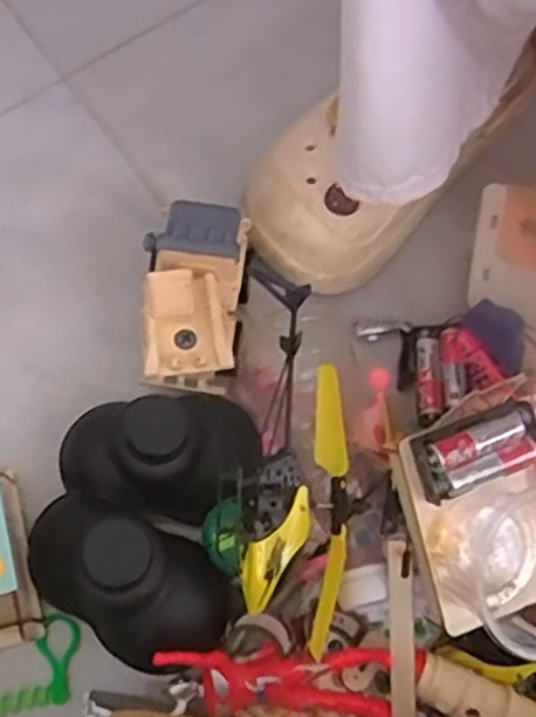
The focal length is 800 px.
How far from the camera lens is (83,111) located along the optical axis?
57.0 cm

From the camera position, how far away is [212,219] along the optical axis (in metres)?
0.468

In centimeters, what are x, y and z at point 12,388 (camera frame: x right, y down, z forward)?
(-16.0, 1.9, 48.7)

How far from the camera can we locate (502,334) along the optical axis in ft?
1.539

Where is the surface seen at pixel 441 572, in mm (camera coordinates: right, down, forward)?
(82, 102, 393)

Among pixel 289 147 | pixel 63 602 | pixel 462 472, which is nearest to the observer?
pixel 462 472

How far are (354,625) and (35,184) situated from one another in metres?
0.354

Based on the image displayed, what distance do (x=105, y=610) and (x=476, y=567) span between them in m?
0.185

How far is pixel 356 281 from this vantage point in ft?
1.702

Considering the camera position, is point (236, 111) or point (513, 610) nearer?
point (513, 610)

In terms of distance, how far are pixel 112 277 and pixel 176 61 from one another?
18.5cm

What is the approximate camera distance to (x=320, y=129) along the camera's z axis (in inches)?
20.17

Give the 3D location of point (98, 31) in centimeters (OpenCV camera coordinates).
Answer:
(-12.7, -24.4, 59.6)

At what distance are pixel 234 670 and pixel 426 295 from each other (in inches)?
10.33

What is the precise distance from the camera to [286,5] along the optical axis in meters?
0.609

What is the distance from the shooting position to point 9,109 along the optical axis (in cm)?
56.2

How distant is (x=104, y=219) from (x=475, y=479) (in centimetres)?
30.1

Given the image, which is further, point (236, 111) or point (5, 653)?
point (236, 111)

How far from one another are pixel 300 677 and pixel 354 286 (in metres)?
0.238

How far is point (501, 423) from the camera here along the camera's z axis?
0.389 meters

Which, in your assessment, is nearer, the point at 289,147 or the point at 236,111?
the point at 289,147

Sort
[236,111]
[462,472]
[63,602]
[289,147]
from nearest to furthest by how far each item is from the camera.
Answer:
[462,472] < [63,602] < [289,147] < [236,111]

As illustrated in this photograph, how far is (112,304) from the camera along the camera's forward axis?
51.3 centimetres
